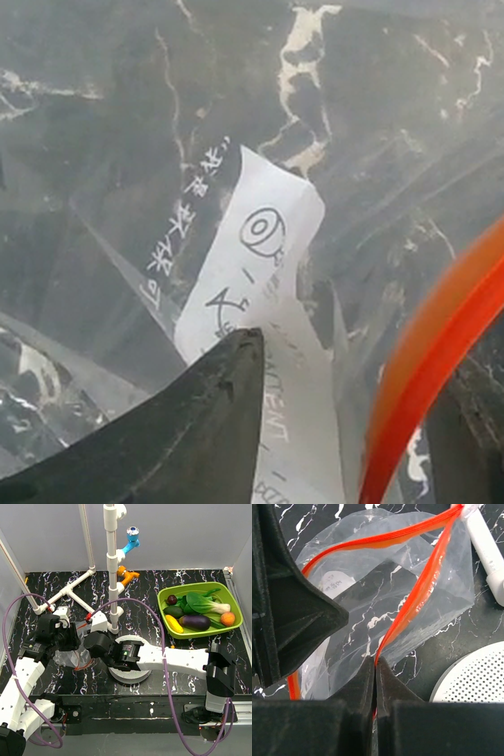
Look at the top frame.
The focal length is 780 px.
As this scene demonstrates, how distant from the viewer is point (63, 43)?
27.3 cm

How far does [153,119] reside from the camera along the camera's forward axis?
279mm

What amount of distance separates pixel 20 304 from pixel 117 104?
77 mm

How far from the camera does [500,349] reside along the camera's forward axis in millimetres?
303

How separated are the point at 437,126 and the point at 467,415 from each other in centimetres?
20.8

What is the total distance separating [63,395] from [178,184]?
0.086m

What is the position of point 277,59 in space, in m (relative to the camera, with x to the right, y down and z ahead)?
(0.010, -0.069, 0.281)

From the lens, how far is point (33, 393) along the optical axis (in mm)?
284

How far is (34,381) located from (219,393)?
19.2 cm

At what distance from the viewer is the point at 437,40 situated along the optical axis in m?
0.286

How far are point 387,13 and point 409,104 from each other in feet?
0.113

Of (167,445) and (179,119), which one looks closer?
(167,445)

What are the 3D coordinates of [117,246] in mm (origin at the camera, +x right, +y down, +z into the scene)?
(-46, -2, 282)

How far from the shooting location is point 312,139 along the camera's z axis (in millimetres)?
286

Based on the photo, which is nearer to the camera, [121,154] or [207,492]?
[207,492]

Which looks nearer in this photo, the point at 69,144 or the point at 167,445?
the point at 167,445

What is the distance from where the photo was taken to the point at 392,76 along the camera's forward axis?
0.939 ft

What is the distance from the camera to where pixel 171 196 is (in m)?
0.282

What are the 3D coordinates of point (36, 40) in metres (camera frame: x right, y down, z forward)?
(-0.071, -0.071, 0.272)

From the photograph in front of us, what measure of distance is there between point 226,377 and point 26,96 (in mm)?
188

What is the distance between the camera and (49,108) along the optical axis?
27.5 cm
